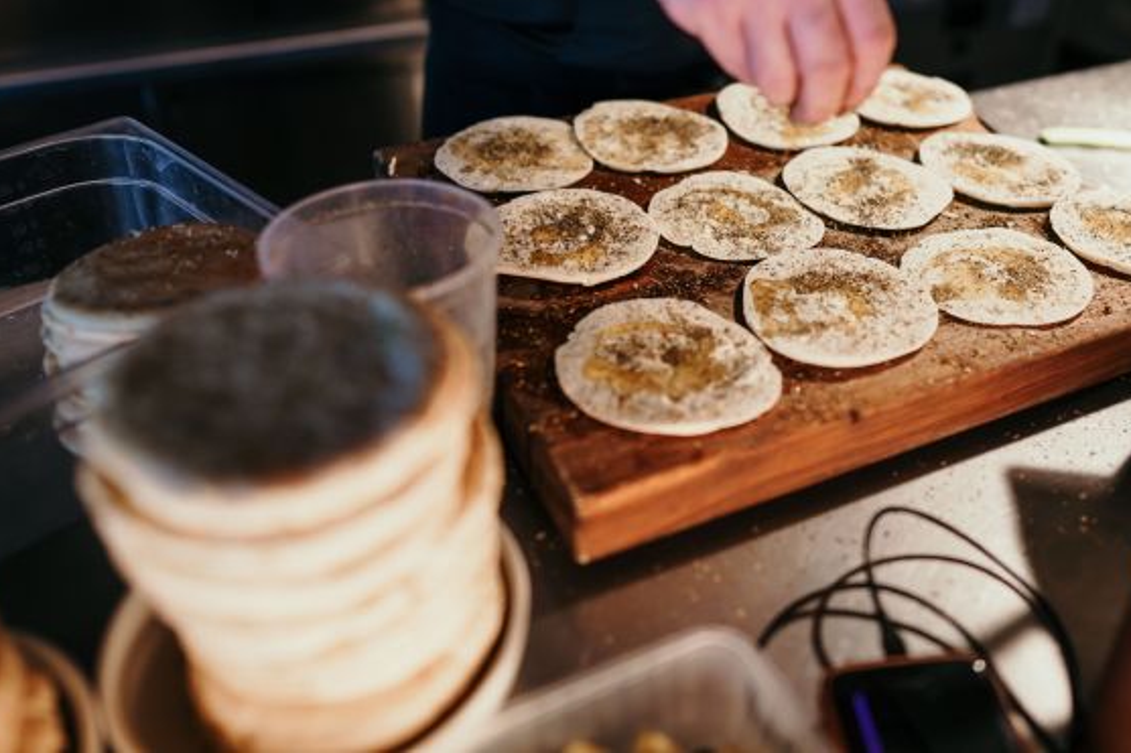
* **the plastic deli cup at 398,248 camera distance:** 60.9 centimetres
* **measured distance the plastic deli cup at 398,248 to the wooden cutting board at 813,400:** 22.6 centimetres
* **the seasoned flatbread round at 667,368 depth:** 67.3 centimetres
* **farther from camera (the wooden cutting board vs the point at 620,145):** the point at 620,145
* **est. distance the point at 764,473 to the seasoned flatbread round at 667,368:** 8.3 centimetres
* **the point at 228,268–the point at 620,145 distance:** 36.8 centimetres
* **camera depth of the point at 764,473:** 62.5 centimetres
